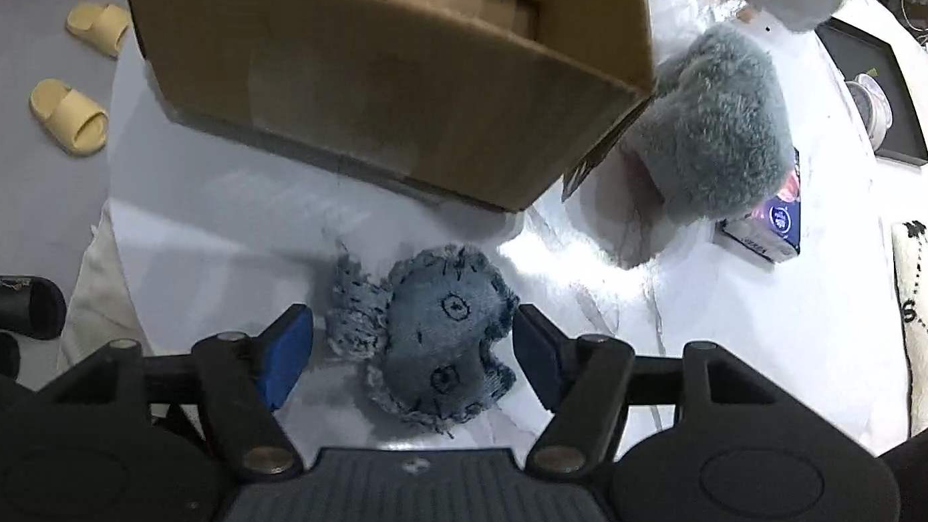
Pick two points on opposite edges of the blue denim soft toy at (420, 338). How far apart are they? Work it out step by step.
True size ≈ 5.6 cm
Edges: (417, 422), (424, 250)
Apparent size = √((424 − 417)² + (422 − 250)²) = 172 px
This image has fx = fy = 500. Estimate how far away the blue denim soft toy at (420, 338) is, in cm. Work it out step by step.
Depth = focal length × true size ÷ apparent size = 500 × 5.6 ÷ 172 = 16.3 cm
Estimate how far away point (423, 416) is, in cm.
14.5
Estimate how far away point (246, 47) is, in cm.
13.6
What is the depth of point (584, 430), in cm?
6.6
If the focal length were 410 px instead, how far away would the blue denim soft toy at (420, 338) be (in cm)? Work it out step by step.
Depth = focal length × true size ÷ apparent size = 410 × 5.6 ÷ 172 = 13.3 cm
